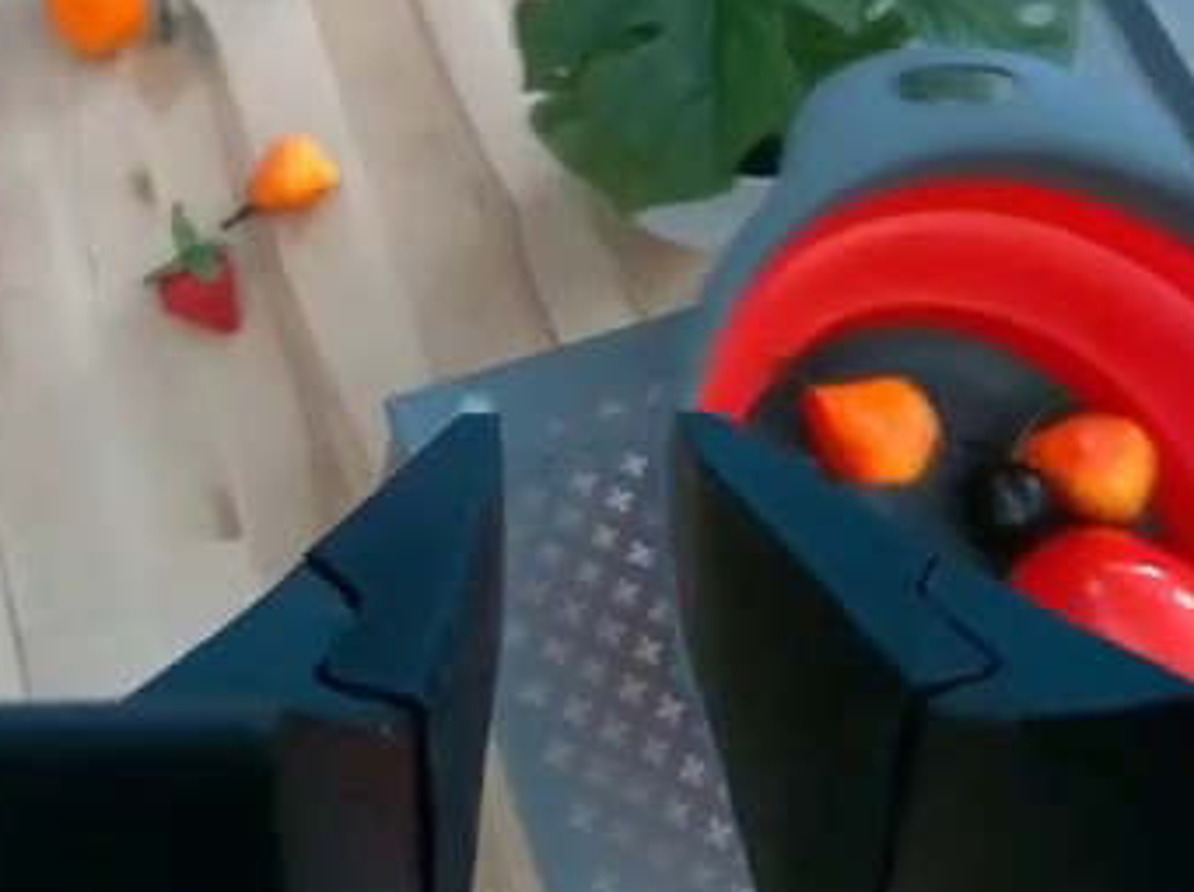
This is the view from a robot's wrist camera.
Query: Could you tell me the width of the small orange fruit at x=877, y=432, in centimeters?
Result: Something like 3.5 cm.
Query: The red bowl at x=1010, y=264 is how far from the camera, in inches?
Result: Roughly 12.3 in.
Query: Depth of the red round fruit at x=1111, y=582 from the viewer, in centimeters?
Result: The depth is 28.3 cm.
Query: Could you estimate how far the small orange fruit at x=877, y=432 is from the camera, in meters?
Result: Approximately 0.305 m.
